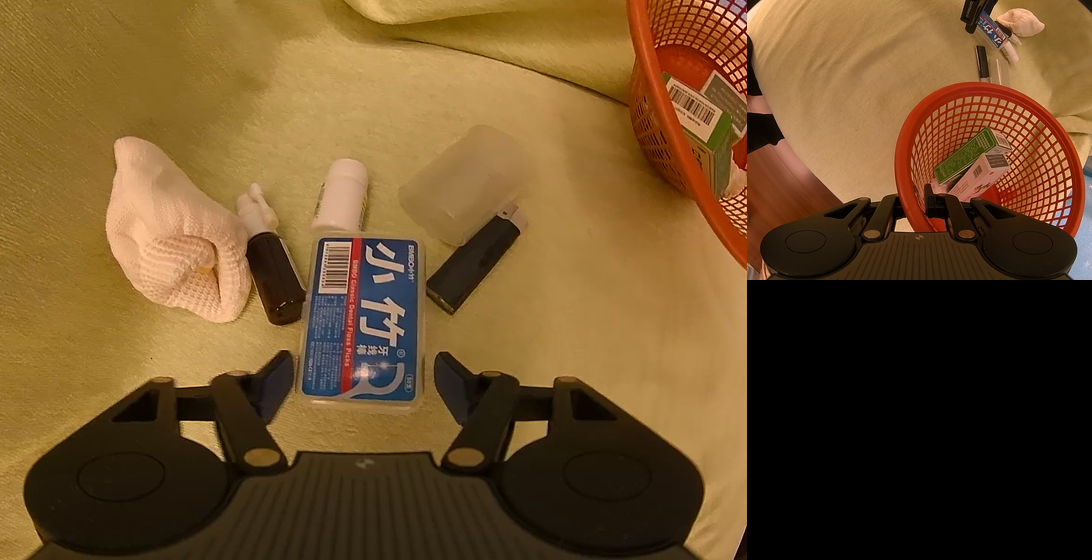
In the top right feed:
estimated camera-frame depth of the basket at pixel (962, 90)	153 mm
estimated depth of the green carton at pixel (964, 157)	192 mm
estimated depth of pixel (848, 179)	239 mm
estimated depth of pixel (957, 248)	47 mm
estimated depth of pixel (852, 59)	199 mm
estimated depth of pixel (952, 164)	206 mm
